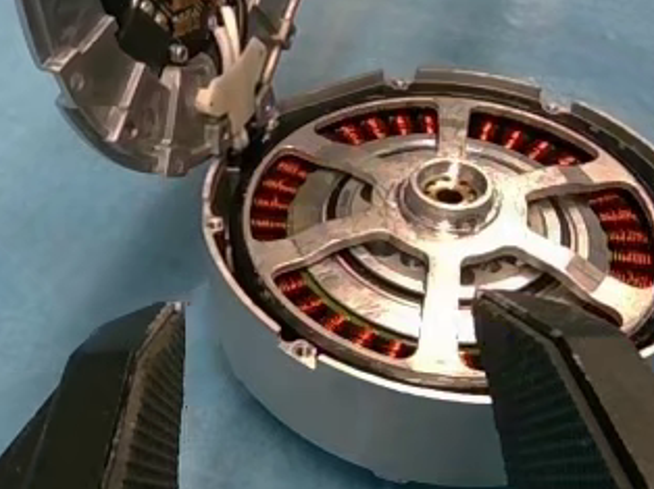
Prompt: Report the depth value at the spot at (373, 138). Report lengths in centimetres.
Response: 18.0

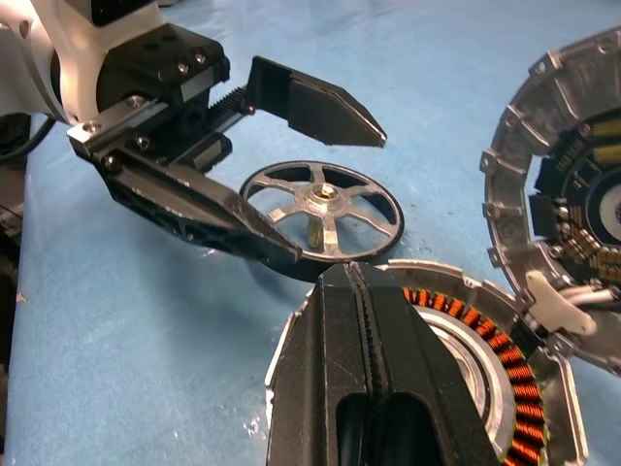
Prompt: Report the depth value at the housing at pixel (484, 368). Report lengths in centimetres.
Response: 12.9

